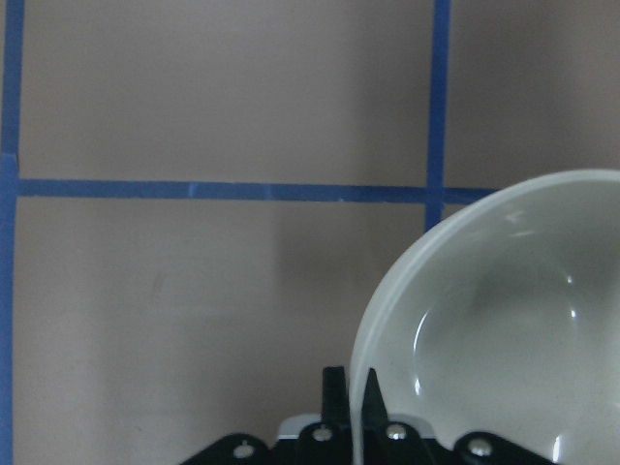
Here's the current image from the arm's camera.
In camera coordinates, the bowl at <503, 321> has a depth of 22cm.
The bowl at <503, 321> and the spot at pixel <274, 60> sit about 18cm from each other.
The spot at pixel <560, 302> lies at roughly 22cm from the camera.
